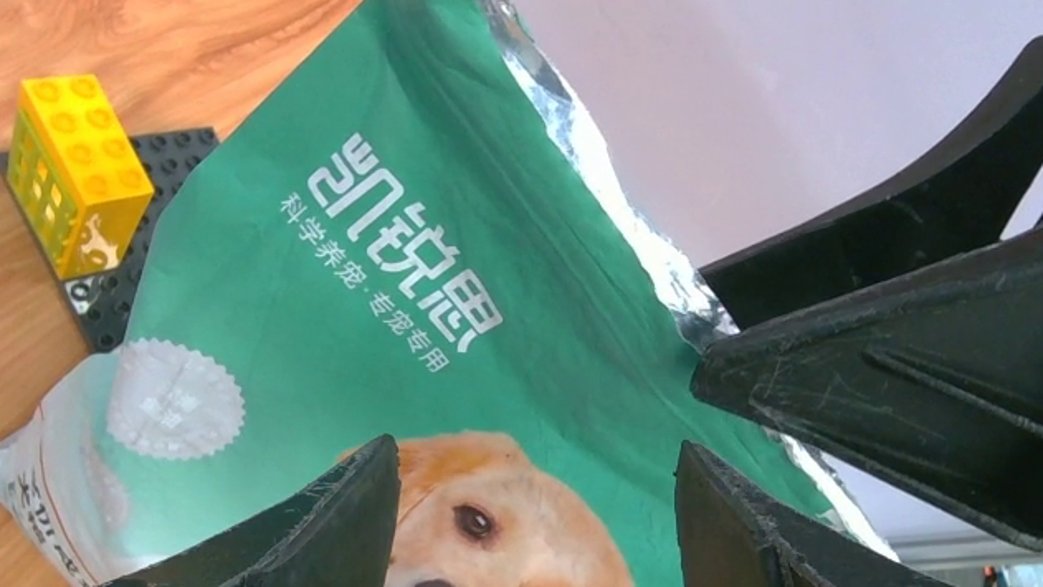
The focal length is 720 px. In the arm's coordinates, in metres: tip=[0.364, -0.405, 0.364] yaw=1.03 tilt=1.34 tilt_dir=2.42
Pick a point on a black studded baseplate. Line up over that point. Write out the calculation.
Black studded baseplate: pixel (98, 295)
Spot straight below the gripper: (160, 584)
Gap right in the image ≈ -0.067 m
Gap up in the image ≈ 0.156 m
Image right, in the arm's axes = (cos(yaw), sin(yaw)) = (cos(1.03), sin(1.03)) = (0.515, 0.857)
Image up, in the arm's axes = (-sin(yaw), cos(yaw)) = (-0.857, 0.515)
Move = gap right * image right + gap up * image up = -0.067 * (0.515, 0.857) + 0.156 * (-0.857, 0.515) = (-0.168, 0.023) m
Target = tip + move = (0.364, -0.405) + (-0.168, 0.023) = (0.196, -0.382) m
Distance to move = sqrt((-0.168)^2 + 0.023^2) = 0.170 m
Lined up before moving (within 0.02 m)? 0.170 >= 0.02, so no
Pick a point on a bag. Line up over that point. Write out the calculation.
Bag: pixel (414, 283)
Spot straight below the gripper: (160, 584)
Gap right in the image ≈ -0.012 m, ignoring height (the point only appears right of the landing spot because of the viewpoint)
Gap up in the image ≈ 0.053 m
Image right, in the arm's axes = (cos(yaw), sin(yaw)) = (cos(1.03), sin(1.03)) = (0.515, 0.857)
Image up, in the arm's axes = (-sin(yaw), cos(yaw)) = (-0.857, 0.515)
Move = gap right * image right + gap up * image up = -0.012 * (0.515, 0.857) + 0.053 * (-0.857, 0.515) = (-0.052, 0.017) m
Target = tip + move = (0.364, -0.405) + (-0.052, 0.017) = (0.312, -0.388) m
Distance to move = sqrt((-0.052)^2 + 0.017^2) = 0.055 m
Lined up before moving (within 0.02 m)? 0.055 >= 0.02, so no
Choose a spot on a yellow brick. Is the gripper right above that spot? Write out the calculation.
Yellow brick: pixel (83, 190)
Spot straight below the gripper: (160, 584)
Gap right in the image ≈ -0.089 m
Gap up in the image ≈ 0.161 m
Image right, in the arm's axes = (cos(yaw), sin(yaw)) = (cos(1.03), sin(1.03)) = (0.515, 0.857)
Image up, in the arm's axes = (-sin(yaw), cos(yaw)) = (-0.857, 0.515)
Move = gap right * image right + gap up * image up = -0.089 * (0.515, 0.857) + 0.161 * (-0.857, 0.515) = (-0.184, 0.007) m
Target = tip + move = (0.364, -0.405) + (-0.184, 0.007) = (0.180, -0.398) m
Distance to move = sqrt((-0.184)^2 + 0.007^2) = 0.184 m
Lined up (within 0.02 m)? 0.184 >= 0.02, so no
